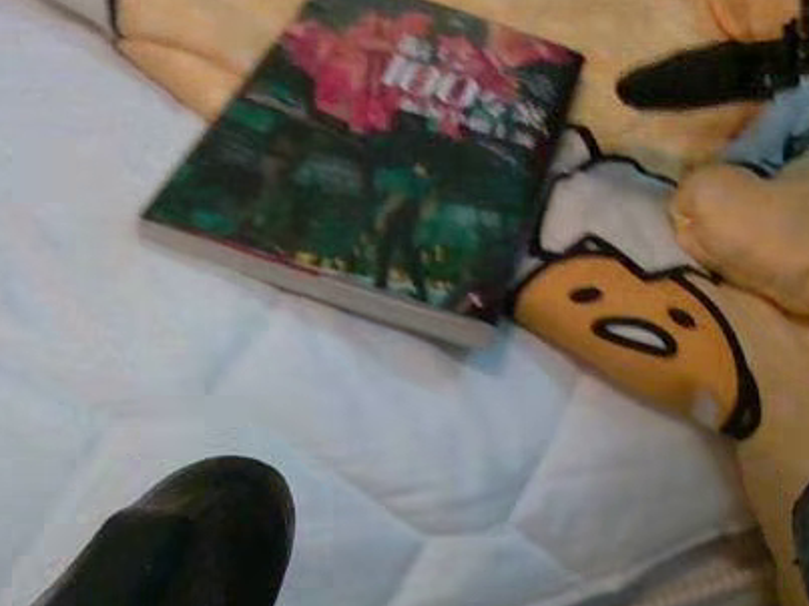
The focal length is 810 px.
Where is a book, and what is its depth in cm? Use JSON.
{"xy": [370, 171], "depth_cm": 32.5}
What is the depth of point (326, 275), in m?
0.293
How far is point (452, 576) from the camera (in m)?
0.293
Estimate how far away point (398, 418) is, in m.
0.294
